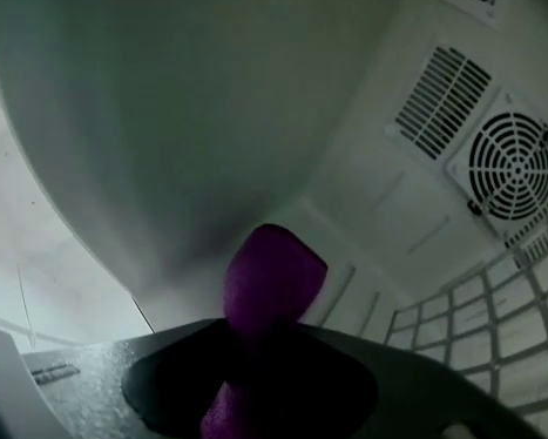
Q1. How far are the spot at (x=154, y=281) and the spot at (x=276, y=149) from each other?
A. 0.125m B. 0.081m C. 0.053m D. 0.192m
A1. A

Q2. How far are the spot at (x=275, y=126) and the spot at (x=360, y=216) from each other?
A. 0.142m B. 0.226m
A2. A

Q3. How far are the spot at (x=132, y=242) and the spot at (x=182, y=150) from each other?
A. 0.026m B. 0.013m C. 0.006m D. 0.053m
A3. D

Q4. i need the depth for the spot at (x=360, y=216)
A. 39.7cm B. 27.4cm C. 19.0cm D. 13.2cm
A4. C

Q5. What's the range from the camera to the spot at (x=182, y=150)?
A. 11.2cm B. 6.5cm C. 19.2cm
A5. B

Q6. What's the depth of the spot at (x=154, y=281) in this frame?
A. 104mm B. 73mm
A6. A

